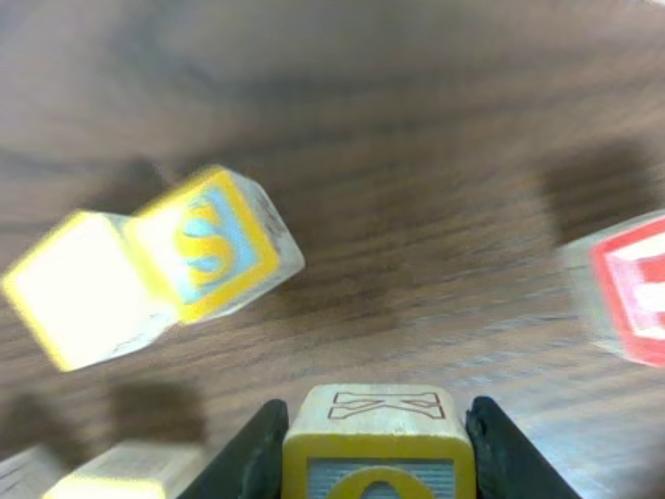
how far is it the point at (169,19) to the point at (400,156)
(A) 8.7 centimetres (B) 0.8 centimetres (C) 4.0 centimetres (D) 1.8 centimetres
A
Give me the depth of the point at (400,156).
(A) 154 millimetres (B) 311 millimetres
A
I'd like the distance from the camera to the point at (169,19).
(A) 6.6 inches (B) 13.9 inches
A
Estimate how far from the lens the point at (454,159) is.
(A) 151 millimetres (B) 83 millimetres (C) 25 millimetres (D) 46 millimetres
A
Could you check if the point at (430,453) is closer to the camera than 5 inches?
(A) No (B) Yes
B
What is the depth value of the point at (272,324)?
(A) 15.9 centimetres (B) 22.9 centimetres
A
